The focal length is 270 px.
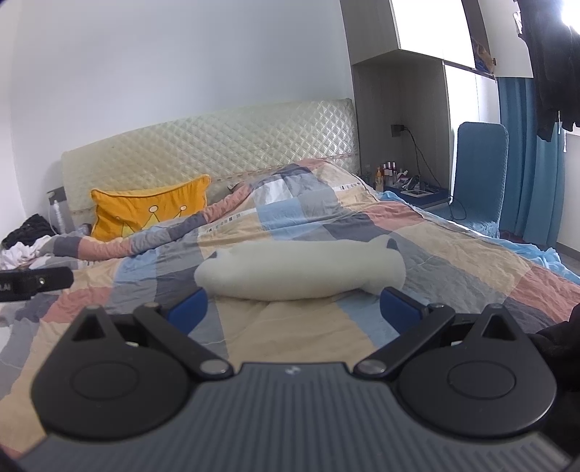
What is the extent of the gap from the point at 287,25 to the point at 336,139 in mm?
848

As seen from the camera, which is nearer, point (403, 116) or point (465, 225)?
point (465, 225)

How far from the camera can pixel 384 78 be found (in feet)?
5.195

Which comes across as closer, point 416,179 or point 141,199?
point 141,199

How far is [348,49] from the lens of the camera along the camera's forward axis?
148.9cm

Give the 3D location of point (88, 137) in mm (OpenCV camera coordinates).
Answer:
(-1245, -528, 1193)

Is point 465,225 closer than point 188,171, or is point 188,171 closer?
point 465,225

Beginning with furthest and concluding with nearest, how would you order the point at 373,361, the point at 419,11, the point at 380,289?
the point at 419,11 > the point at 380,289 > the point at 373,361

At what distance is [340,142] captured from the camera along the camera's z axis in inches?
62.91

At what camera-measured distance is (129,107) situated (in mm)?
1244

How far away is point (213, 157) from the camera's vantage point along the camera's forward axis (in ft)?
4.519

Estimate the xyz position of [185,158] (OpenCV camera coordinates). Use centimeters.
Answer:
(-59.7, -36.0, 133.1)

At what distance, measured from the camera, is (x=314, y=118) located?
1507 mm

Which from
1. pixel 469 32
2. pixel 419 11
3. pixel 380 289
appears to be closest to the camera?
pixel 380 289

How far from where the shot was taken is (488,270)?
0.507 metres

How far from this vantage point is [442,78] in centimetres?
126.5

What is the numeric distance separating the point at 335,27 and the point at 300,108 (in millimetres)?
714

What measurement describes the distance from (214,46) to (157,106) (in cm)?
50.3

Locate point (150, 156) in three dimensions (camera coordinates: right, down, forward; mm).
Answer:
(-787, -372, 1270)

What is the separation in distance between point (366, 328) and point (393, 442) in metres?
0.457

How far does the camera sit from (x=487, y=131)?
1120mm

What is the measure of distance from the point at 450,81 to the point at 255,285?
5.255ft

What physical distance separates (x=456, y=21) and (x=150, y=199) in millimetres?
2182
